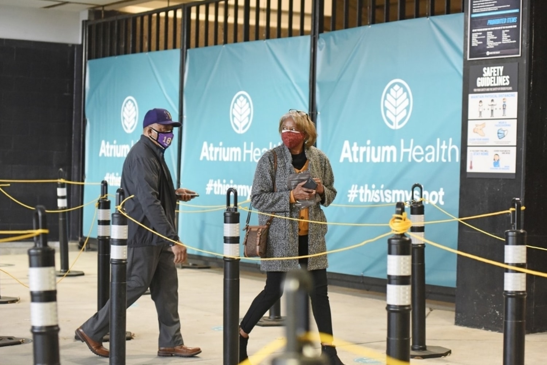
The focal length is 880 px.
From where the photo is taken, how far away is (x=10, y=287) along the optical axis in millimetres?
10047

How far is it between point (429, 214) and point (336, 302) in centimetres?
137

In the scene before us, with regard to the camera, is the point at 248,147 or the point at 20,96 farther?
the point at 20,96

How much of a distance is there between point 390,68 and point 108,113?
5.92 metres

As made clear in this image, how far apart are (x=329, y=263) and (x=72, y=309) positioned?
298cm

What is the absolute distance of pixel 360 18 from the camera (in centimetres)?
970

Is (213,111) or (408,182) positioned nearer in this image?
(408,182)

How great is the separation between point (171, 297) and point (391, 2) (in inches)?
294

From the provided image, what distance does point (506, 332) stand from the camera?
5.13m

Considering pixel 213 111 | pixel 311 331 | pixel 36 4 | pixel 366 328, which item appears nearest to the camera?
pixel 311 331

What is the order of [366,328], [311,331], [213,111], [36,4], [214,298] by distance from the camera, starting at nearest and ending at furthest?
[311,331]
[366,328]
[214,298]
[213,111]
[36,4]

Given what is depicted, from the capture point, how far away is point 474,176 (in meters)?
7.61

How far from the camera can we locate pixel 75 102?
14.6 metres

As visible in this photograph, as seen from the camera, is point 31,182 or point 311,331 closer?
point 311,331

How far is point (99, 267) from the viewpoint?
23.8 ft

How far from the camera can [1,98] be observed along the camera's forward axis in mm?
13836

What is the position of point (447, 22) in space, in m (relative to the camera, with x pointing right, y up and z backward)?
(1.72, 1.58, -8.72)

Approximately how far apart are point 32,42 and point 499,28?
8.87 meters

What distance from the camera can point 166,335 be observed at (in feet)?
21.0

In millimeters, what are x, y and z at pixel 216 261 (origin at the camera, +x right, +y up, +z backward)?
(-749, -1050, -11688)

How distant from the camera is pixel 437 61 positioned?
29.0 ft

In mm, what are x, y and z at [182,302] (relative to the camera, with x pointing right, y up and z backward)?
(-938, -1234, -9125)

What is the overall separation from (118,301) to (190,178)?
21.4 ft
